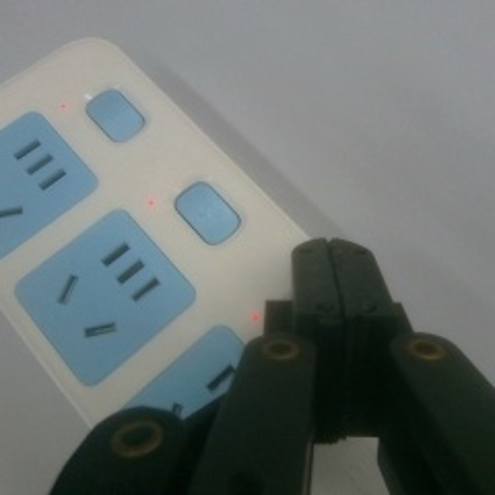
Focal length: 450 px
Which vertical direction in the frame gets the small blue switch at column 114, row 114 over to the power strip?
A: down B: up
A

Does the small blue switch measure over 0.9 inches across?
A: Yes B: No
B

